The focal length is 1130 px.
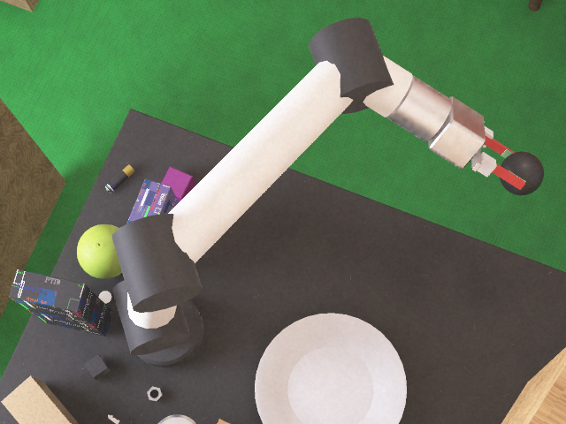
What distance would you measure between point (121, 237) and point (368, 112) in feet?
4.395

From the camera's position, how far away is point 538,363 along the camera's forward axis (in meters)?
1.605

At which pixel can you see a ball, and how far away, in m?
(523, 170), 1.432 m

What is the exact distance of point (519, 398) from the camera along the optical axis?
5.044ft

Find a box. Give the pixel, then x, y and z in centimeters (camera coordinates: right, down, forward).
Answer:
(61,302), at (-29.0, 11.9, 148.0)

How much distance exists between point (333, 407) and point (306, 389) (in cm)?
4.6

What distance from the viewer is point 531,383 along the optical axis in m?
1.502

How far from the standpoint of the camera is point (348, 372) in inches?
63.49

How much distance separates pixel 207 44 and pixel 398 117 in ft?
4.213

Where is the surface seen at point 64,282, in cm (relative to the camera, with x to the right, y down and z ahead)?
(-28.8, 9.2, 148.7)

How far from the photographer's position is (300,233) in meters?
1.679

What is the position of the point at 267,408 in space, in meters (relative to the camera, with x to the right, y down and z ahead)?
(-0.022, 0.277, 1.592)

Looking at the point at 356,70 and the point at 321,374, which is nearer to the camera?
the point at 356,70

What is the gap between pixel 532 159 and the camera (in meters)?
1.440

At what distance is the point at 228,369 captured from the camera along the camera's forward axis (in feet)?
5.341

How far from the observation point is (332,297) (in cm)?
164.9

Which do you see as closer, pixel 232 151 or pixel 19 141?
pixel 232 151

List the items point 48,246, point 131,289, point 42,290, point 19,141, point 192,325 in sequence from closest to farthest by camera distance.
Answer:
point 131,289
point 42,290
point 192,325
point 19,141
point 48,246

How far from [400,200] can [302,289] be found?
0.875 meters
